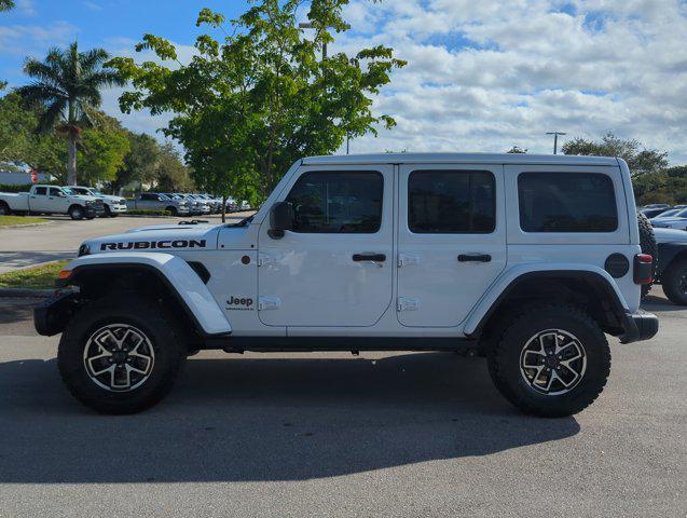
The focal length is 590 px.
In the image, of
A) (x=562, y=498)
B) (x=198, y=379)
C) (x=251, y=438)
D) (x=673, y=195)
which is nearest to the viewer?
(x=562, y=498)

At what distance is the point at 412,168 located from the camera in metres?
4.68

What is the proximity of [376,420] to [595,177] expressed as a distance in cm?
258

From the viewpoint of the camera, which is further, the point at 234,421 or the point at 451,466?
the point at 234,421

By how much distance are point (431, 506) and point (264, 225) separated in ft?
7.85

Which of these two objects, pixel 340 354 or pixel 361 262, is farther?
pixel 340 354

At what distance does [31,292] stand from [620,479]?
927 centimetres

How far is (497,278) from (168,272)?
2493 millimetres

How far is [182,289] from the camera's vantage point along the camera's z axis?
175 inches

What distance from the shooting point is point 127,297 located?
4.54 metres

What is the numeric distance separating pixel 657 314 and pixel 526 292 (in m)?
5.63

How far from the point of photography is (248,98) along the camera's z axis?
995cm

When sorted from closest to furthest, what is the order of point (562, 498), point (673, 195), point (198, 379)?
point (562, 498) < point (198, 379) < point (673, 195)

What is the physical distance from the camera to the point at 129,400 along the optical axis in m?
4.51

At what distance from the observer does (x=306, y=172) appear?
4672mm

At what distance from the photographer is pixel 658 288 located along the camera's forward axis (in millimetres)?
12117

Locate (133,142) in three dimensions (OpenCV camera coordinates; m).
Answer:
(-23.39, -12.89, 65.75)

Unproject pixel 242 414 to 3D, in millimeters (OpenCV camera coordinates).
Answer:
(-791, 1216, 4613)

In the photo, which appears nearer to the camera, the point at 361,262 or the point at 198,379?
the point at 361,262

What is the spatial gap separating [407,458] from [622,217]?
2530mm

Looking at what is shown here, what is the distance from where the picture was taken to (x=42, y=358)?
618 cm

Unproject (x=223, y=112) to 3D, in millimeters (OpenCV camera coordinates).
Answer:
(-1971, -2406, 9734)

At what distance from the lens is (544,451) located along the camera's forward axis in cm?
397
